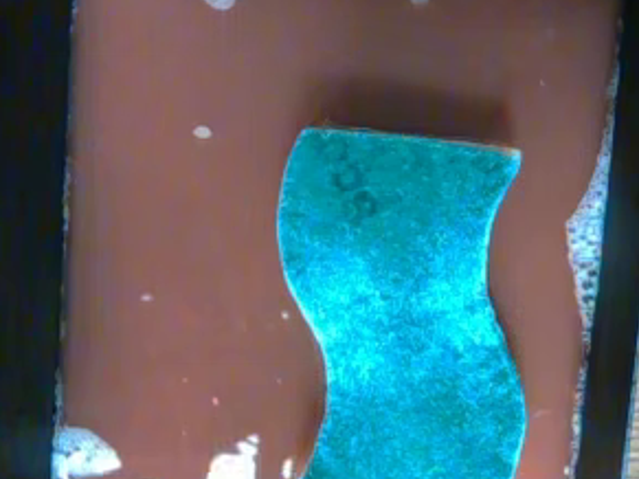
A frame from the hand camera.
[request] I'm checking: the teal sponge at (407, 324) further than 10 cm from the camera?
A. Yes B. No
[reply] A. Yes
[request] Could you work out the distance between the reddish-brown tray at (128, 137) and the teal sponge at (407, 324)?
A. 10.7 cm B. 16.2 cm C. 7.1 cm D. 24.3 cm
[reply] A. 10.7 cm
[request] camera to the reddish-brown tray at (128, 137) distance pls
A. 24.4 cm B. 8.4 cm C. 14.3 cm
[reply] A. 24.4 cm
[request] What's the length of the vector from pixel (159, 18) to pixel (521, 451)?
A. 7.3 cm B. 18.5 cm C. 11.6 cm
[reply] B. 18.5 cm
